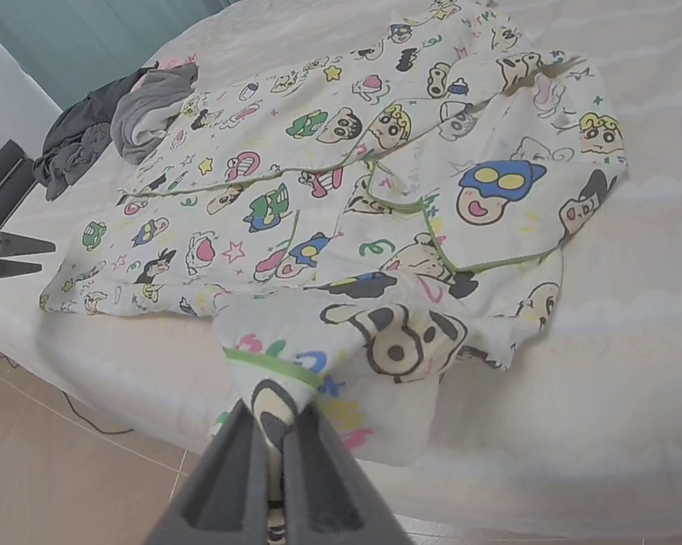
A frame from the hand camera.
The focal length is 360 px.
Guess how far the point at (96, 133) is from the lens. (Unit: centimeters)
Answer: The range from the camera to the point at (96, 133) is 70.5 cm.
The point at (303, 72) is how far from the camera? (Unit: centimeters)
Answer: The distance between the lens and the point at (303, 72) is 44.1 cm.
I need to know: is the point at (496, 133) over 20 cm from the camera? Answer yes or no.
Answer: Yes
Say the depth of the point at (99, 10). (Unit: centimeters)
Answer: The scene depth at the point at (99, 10) is 134.2 cm.
